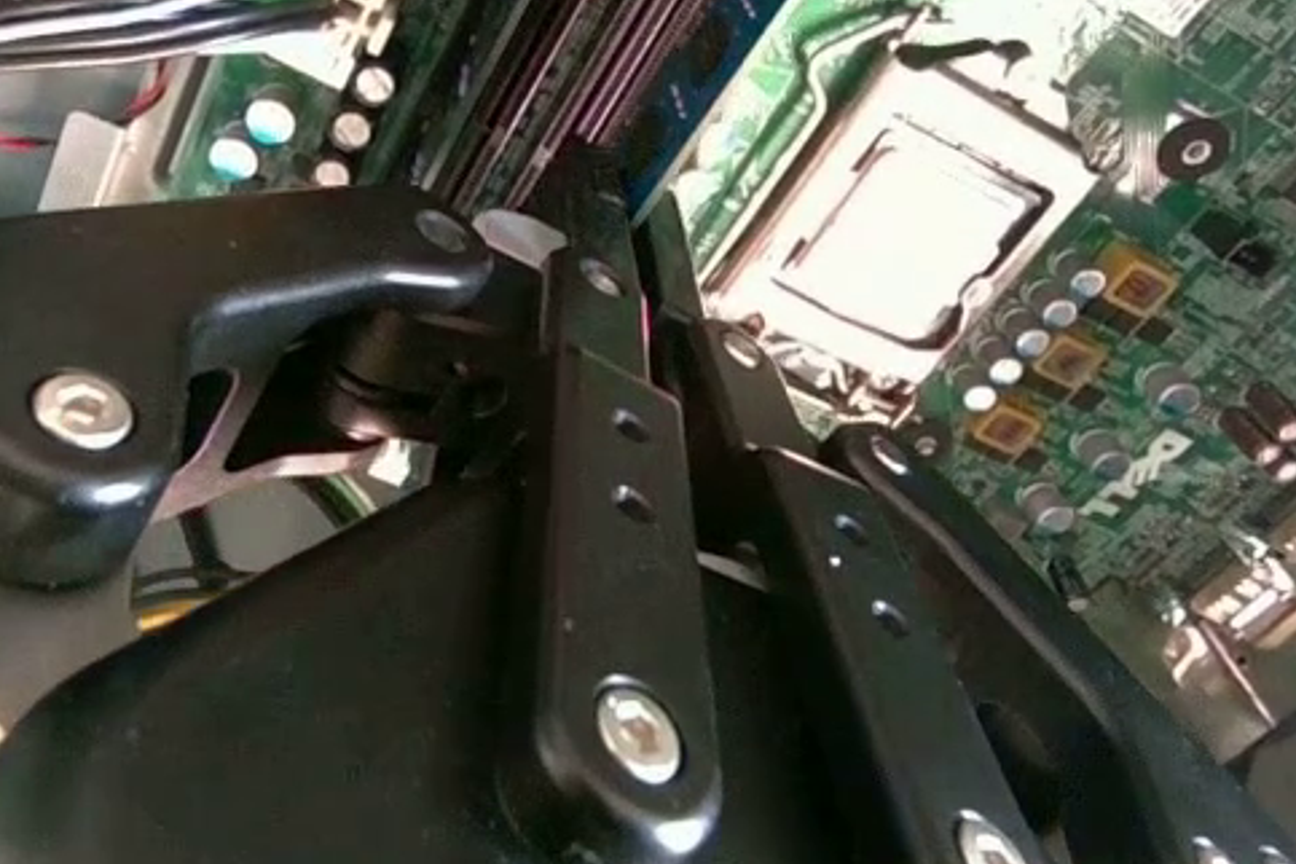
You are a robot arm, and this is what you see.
**Question:** Tell me the width of the square silver processor socket in the real world. Use mm.
**Answer:** 55 mm.

